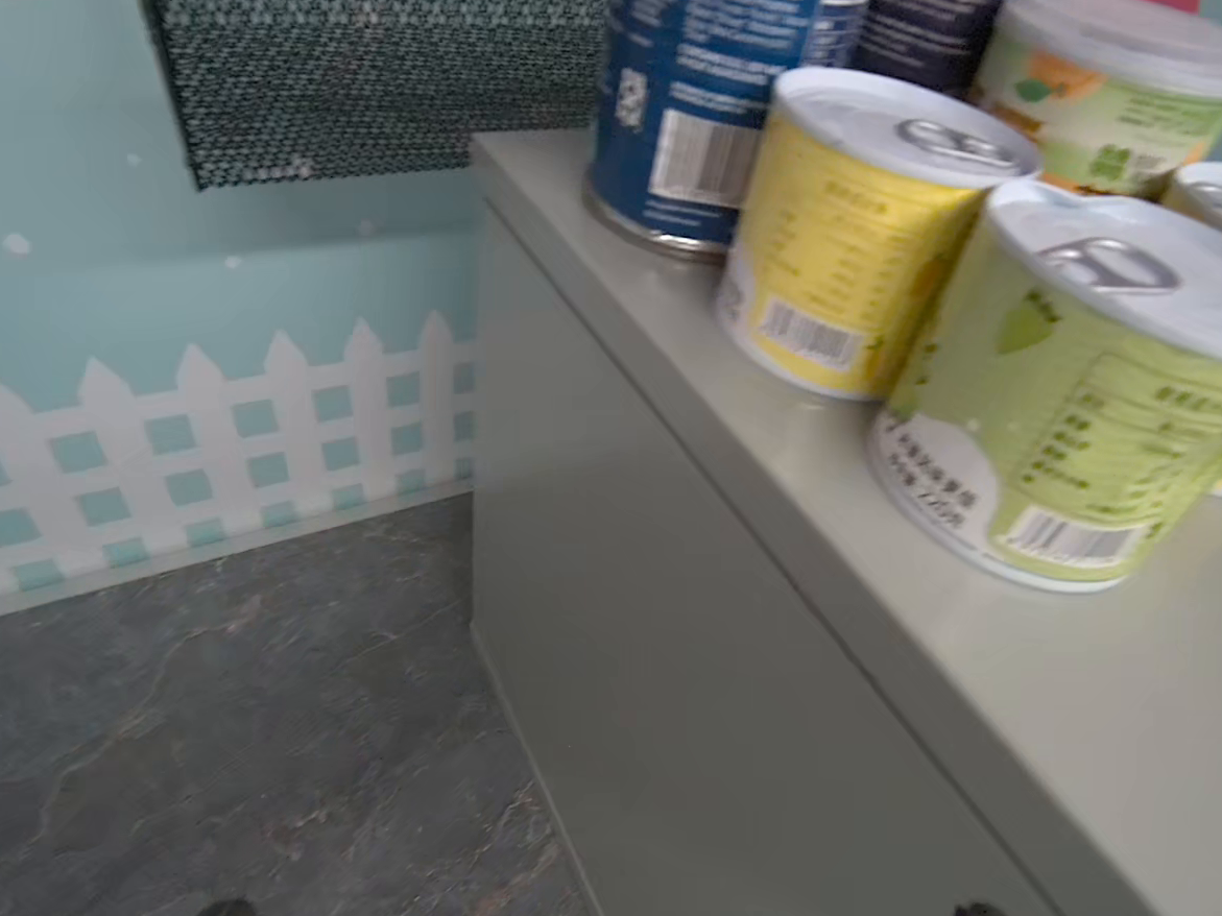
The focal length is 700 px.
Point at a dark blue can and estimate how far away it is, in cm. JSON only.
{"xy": [722, 14], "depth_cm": 20.7}
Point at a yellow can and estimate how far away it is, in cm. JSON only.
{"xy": [882, 162], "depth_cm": 17.2}
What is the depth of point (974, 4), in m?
0.237
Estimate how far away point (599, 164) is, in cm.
25.9
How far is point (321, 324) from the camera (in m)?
0.540
